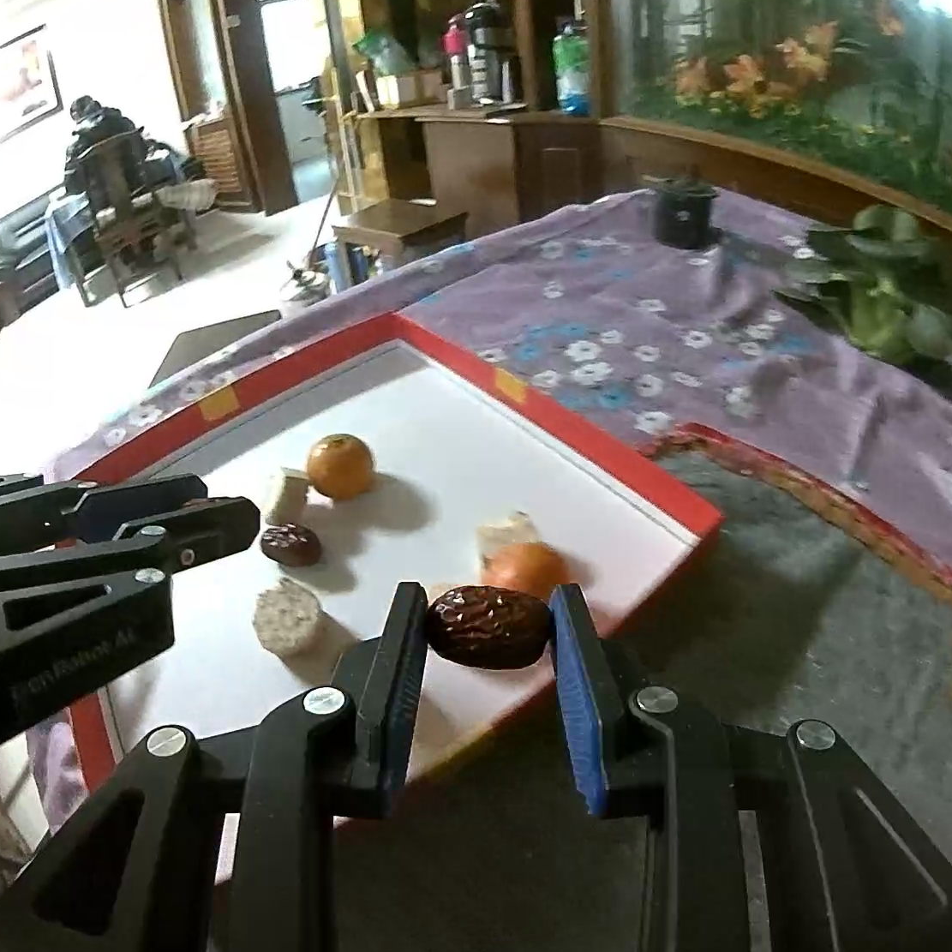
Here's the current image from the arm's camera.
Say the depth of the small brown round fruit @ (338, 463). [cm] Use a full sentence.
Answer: The estimated depth of the small brown round fruit @ (338, 463) from the camera is 24.2 centimeters.
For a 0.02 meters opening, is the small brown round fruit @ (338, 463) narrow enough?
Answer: No.
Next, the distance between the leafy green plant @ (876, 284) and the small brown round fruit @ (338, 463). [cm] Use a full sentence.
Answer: A straight line from the leafy green plant @ (876, 284) to the small brown round fruit @ (338, 463) would be 38.8 centimeters long.
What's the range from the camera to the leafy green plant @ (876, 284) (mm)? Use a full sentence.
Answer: The depth of the leafy green plant @ (876, 284) is 294 millimeters.
